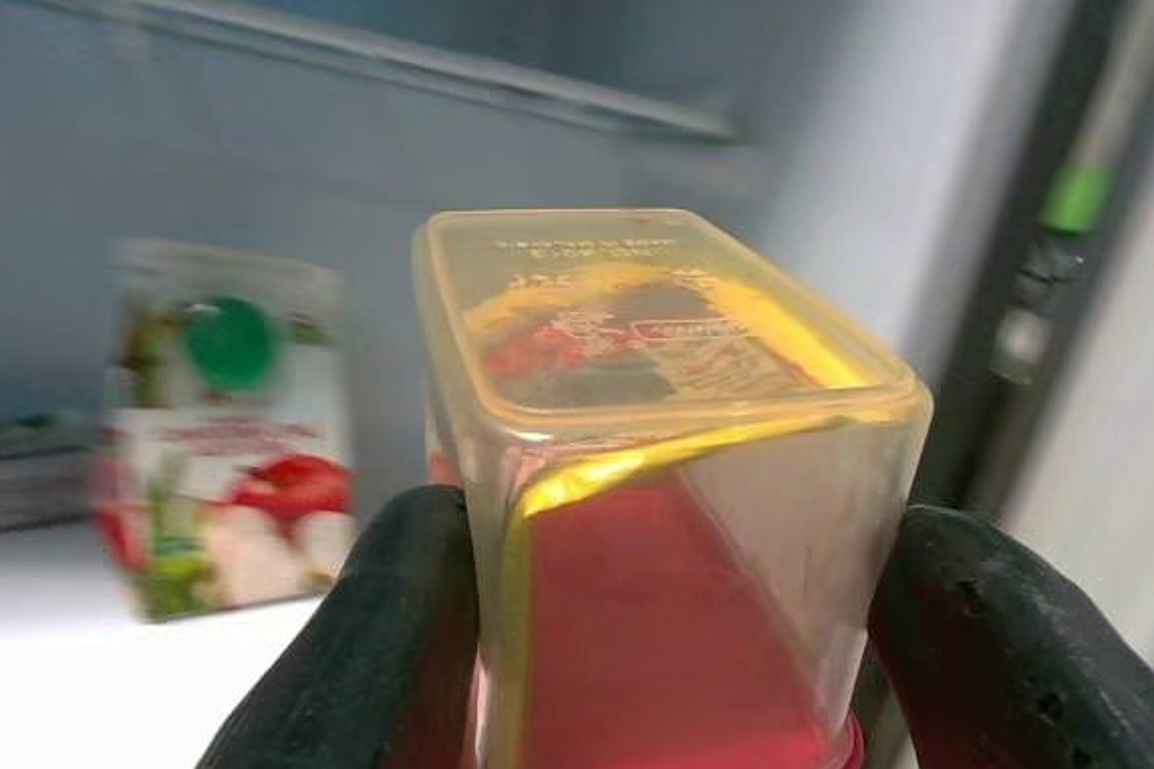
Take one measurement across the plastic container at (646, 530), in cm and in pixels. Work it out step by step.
Physical size: about 4.6 cm
Endpoints: (476, 543), (898, 511)
Apparent size = sqrt((898 - 476)^2 + (543 - 511)^2) = 423 px
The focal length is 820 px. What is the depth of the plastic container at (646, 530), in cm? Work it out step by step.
Distance = focal length * physical size / apparent size = 820 * 4.6 / 423 = 8.9 cm
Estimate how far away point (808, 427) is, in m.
0.085
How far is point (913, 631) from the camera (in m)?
0.088
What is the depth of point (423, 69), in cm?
28.8
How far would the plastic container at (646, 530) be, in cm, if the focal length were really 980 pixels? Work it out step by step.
Distance = focal length * physical size / apparent size = 980 * 4.6 / 423 = 10.7 cm
